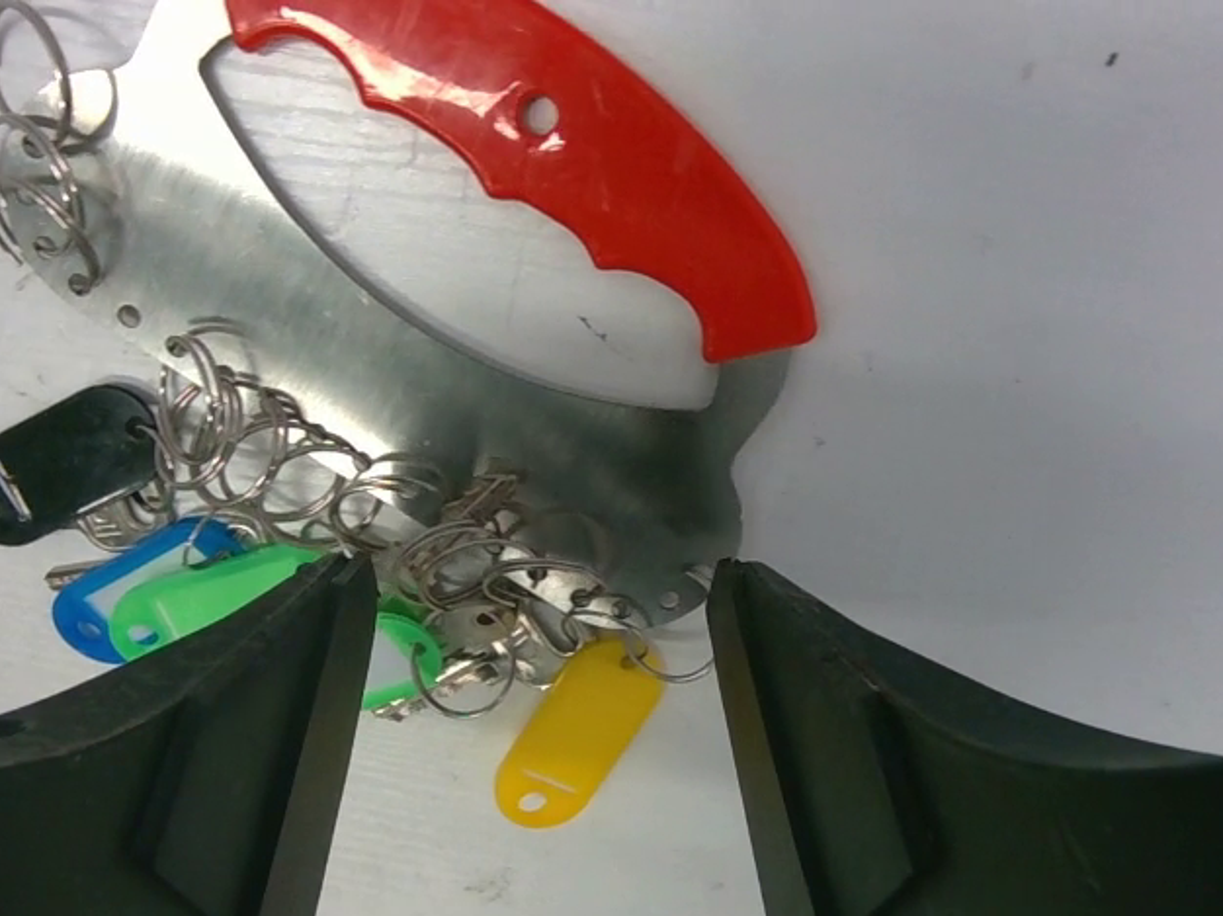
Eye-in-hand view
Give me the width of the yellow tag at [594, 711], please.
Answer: Approximately 2.1 centimeters.
